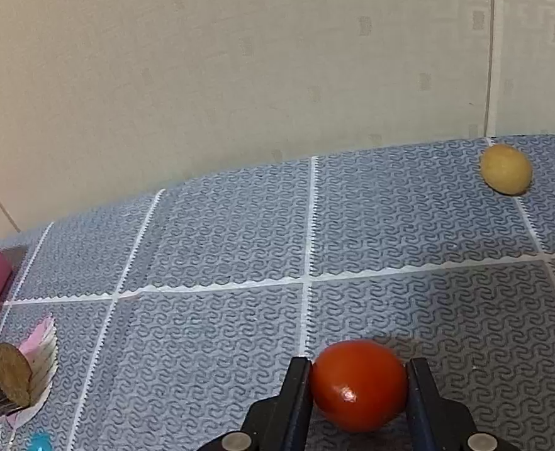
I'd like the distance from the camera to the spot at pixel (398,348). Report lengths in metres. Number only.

0.142

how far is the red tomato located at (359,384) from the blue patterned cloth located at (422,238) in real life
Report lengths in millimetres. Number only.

99

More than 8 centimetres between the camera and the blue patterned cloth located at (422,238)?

Yes

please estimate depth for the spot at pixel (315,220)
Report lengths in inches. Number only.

7.8

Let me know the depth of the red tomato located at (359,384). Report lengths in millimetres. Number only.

98

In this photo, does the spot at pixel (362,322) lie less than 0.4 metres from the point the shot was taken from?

Yes

